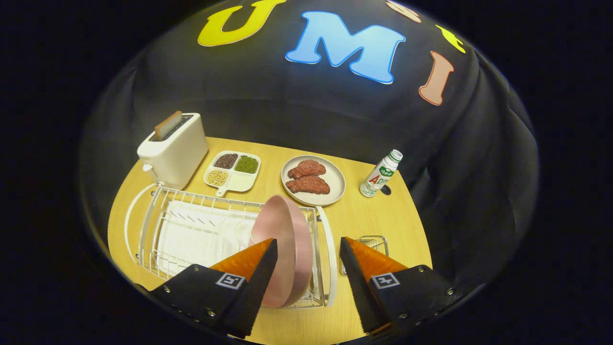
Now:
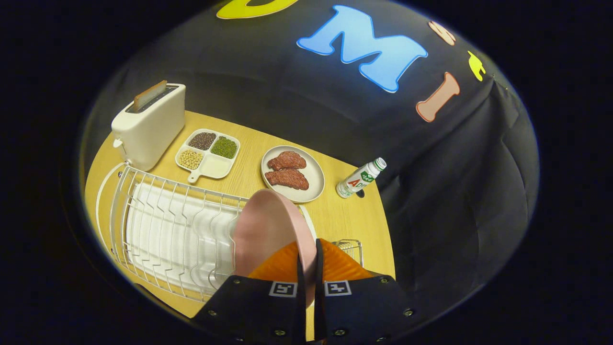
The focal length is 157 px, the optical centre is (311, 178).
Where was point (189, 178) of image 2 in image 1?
[217, 194]
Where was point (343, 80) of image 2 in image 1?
[340, 82]
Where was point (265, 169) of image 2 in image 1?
[286, 179]
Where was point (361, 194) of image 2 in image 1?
[387, 192]
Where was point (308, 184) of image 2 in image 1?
[329, 188]
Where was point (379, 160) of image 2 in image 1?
[394, 152]
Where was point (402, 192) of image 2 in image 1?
[433, 185]
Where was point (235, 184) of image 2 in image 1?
[259, 195]
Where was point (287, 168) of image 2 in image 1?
[307, 175]
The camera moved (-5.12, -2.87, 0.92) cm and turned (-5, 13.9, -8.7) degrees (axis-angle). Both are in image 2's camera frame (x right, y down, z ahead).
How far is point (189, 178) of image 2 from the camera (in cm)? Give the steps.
Same point in image 1: (217, 194)
Lens distortion: too large to triangulate
Depth by eye ≈ 28.7 cm
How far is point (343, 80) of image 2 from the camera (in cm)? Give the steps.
Same point in image 1: (340, 82)
Lens distortion: too large to triangulate
Depth by eye ≈ 37.4 cm
